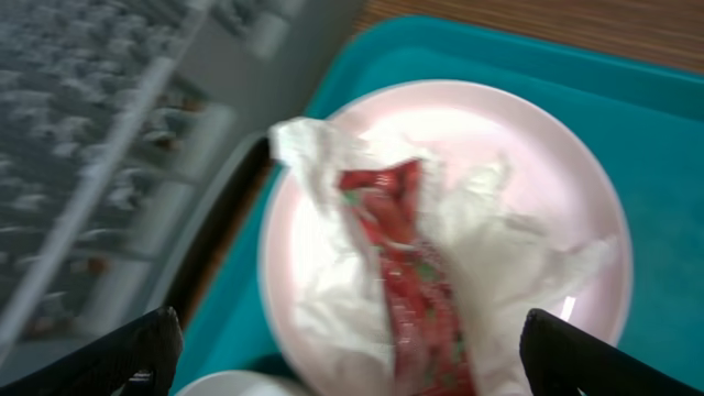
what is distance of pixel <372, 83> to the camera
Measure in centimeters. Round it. 24
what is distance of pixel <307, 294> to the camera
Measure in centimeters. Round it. 21
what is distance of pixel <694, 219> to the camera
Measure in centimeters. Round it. 16
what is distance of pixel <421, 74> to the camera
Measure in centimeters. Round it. 23
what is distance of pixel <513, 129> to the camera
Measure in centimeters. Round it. 18
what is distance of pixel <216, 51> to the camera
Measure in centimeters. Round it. 19
